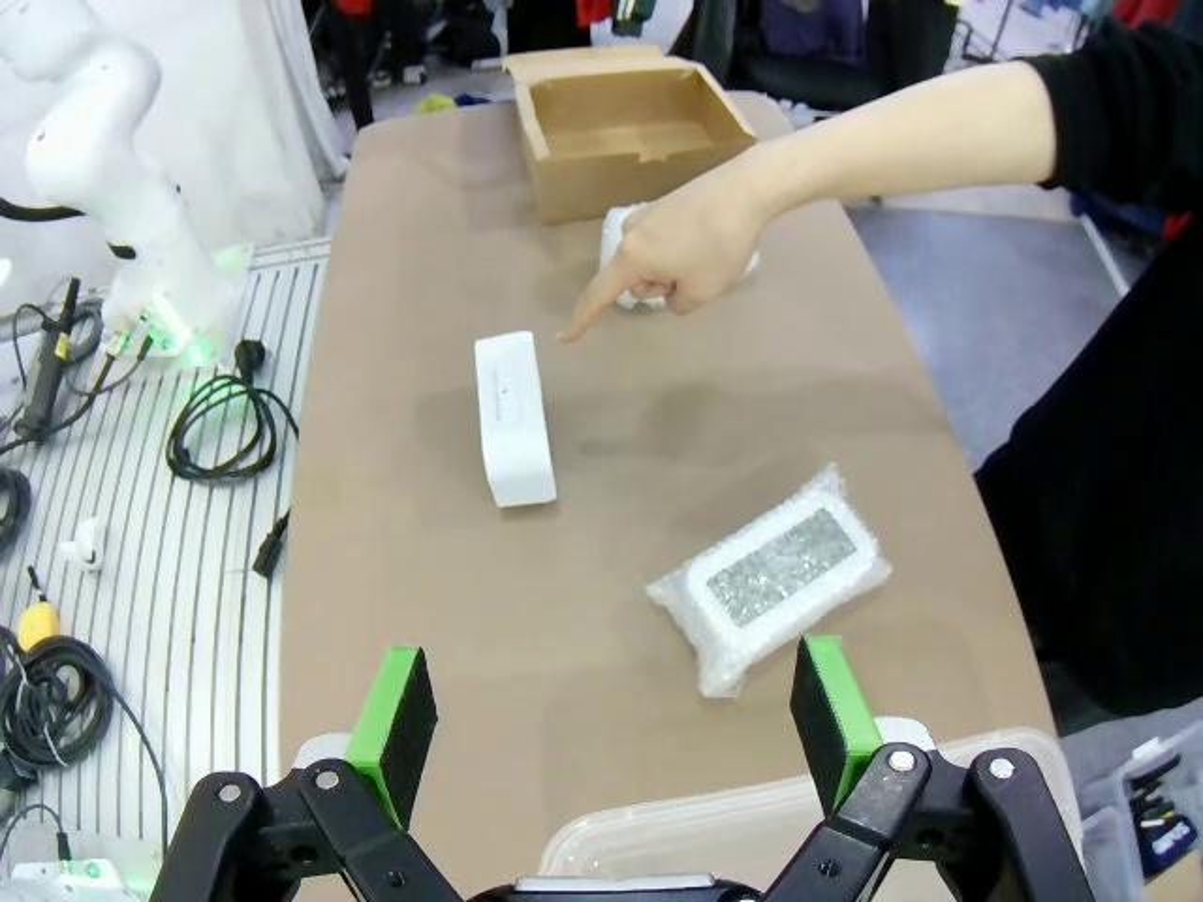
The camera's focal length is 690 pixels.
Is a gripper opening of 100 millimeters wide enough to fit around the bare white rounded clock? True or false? True.
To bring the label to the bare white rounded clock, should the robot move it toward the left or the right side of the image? Left.
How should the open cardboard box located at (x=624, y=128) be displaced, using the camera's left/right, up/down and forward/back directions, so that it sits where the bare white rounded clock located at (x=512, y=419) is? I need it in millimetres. Left: 96 millimeters, down: 405 millimeters, back: 320 millimeters.
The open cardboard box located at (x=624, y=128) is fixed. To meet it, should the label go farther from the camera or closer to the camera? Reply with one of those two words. Farther.
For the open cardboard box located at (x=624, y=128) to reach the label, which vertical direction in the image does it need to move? Down.
